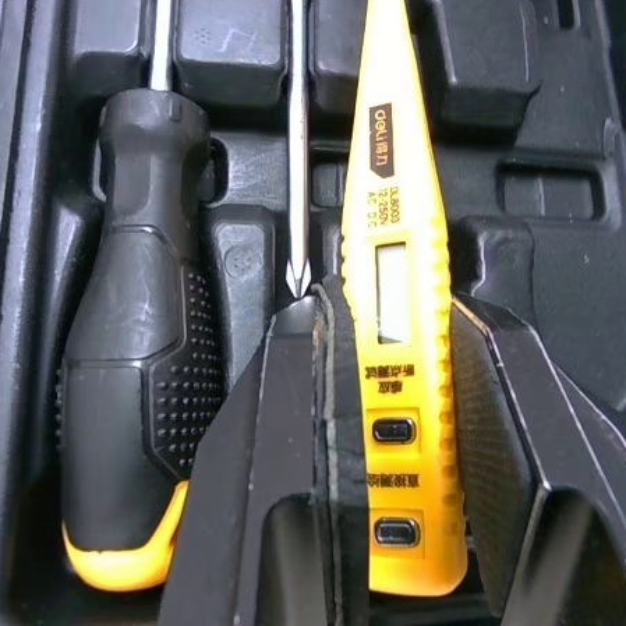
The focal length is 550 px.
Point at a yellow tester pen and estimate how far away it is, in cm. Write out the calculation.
Pixel: (384, 208)
Edge pixels: (345, 280), (448, 273)
Span in the image = sqrt((448 - 345)**2 + (280 - 273)**2) = 103 px
Real span ~ 1.8 cm
Distance from the camera = focal length * real span / span in the image = 550 * 1.8 / 103 = 9.6 cm
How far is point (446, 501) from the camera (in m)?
0.084
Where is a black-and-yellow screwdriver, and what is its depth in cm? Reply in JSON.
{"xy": [140, 335], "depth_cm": 9.1}
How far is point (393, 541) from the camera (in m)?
0.084
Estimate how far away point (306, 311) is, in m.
0.088
